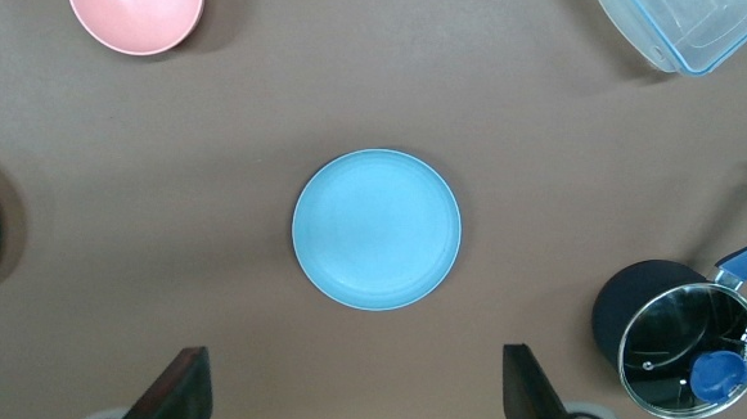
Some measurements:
The blue plate has a width of 20.4 cm.
Along the camera's viewing axis, the blue plate is 60.6 cm out.
